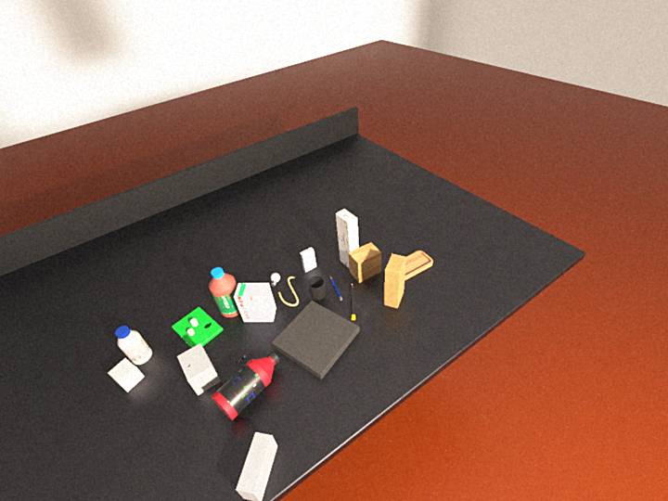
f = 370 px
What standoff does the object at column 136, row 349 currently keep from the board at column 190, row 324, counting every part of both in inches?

2.9 inches.

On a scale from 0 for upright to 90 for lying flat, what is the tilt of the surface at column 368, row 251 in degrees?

89°.

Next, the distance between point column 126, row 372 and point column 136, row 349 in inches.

2.3 inches.

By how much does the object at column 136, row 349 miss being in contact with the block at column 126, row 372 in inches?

0.4 inches.

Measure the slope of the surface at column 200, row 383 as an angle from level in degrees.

90°.

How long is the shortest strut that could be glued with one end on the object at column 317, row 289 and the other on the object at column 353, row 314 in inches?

2.9 inches.

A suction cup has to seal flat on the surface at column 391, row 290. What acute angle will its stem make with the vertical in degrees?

90°.

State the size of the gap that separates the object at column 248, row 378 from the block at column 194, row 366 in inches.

1.7 inches.

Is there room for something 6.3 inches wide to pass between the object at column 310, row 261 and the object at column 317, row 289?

No.

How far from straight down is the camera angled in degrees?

48°.

